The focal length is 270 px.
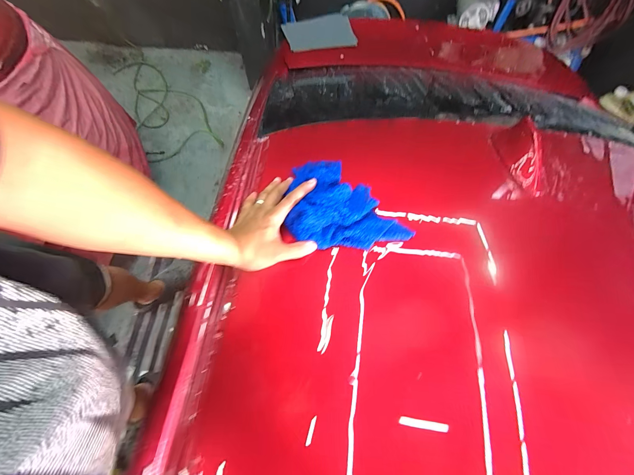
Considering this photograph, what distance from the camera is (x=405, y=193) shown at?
25.42 inches

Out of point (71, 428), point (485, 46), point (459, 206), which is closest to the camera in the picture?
point (71, 428)

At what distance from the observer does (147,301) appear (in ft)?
3.612

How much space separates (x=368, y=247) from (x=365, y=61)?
39.78 inches

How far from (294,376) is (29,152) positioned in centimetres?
59.5

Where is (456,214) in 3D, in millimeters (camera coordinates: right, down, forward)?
(307, -50, 597)

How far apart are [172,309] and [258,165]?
893mm

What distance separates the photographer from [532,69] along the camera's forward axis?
1220mm

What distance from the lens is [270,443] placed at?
0.524 metres

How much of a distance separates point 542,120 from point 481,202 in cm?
31.7

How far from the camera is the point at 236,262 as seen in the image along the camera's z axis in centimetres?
40.4

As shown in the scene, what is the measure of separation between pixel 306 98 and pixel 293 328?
0.612m

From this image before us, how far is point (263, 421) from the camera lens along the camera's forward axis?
550 millimetres

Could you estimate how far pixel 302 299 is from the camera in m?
0.692

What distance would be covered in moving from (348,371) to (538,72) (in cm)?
151.4

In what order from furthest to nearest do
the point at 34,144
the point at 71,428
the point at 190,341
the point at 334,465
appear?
the point at 334,465 → the point at 190,341 → the point at 34,144 → the point at 71,428

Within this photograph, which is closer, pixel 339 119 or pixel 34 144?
pixel 34 144

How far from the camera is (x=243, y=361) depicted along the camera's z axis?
1.980 ft

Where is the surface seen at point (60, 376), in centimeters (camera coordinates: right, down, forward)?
(-17.6, 9.5, 18.5)

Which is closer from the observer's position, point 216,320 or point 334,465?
point 216,320

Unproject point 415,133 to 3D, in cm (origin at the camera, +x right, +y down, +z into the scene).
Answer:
(22.3, -23.6, 61.7)

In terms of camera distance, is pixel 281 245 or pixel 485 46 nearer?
pixel 281 245

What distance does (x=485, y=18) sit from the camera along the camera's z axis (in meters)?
1.960
